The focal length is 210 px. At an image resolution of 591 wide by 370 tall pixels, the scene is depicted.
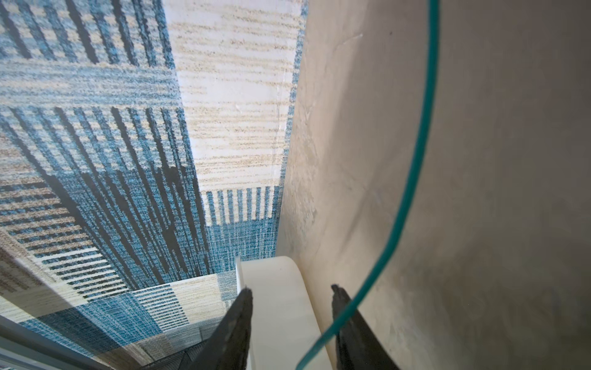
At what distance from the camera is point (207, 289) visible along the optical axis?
0.446 meters

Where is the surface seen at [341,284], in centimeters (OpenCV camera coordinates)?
(3.5, 6.8, 14.8)

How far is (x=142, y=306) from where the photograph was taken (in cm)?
41.1

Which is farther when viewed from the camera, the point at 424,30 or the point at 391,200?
the point at 391,200

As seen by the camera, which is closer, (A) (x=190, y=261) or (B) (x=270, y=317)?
(B) (x=270, y=317)

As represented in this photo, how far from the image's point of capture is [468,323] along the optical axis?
70 mm

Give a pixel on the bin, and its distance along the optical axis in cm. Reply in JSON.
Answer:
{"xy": [278, 304], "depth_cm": 18.5}

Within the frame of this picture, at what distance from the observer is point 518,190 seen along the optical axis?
0.183ft

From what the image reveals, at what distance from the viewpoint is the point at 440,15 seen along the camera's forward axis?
0.070m

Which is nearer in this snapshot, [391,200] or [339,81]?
[391,200]

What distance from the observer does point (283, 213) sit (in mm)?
272

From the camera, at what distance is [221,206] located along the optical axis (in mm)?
310

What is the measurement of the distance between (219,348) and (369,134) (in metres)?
0.103

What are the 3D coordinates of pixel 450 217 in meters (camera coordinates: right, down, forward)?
(0.055, 0.011, 0.073)

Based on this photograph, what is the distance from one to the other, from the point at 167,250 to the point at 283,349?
0.853 ft

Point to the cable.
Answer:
(416, 153)

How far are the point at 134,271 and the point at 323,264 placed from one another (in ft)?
1.118

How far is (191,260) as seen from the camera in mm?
368
